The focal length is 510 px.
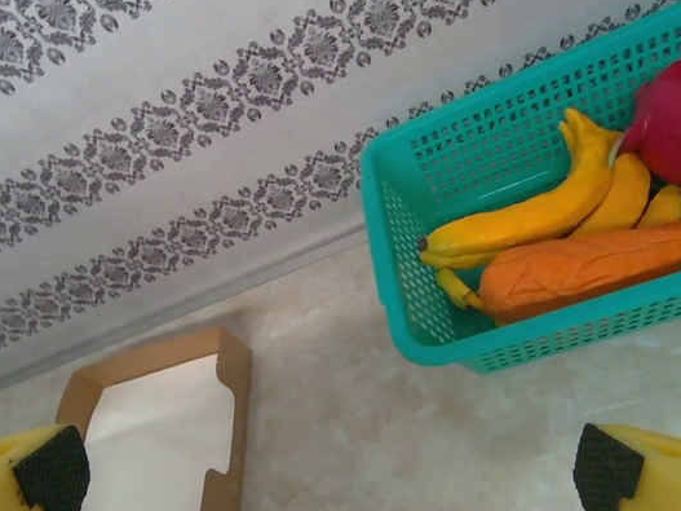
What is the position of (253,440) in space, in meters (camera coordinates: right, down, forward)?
(-0.083, 0.176, 0.481)

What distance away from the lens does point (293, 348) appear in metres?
0.529

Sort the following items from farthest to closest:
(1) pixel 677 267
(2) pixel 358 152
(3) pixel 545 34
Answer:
(2) pixel 358 152 > (3) pixel 545 34 > (1) pixel 677 267

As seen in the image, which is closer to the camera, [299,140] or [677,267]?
[677,267]

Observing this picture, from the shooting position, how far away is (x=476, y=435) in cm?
39.7

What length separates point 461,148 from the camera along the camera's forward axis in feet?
1.666

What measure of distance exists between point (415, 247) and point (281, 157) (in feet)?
0.580

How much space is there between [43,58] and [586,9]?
1.600ft

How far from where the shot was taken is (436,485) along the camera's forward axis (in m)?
0.387

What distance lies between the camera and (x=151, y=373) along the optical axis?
0.577 meters

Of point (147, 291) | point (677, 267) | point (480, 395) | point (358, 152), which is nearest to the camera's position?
point (677, 267)

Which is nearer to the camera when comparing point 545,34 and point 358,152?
point 545,34

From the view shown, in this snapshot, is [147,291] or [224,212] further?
[147,291]

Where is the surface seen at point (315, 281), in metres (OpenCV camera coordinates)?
(-0.028, 0.029, 0.576)

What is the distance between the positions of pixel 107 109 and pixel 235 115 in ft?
0.396

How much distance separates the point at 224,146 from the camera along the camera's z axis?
0.522 m

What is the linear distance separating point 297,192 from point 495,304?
277mm

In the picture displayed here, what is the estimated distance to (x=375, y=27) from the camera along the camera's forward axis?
1.487ft

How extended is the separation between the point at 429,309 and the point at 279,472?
0.651 feet

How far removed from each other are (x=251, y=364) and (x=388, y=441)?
180 mm

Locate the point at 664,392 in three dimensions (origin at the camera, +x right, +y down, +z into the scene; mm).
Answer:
(229, 97, 359)

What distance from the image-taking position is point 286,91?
0.487 metres

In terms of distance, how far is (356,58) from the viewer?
0.472m
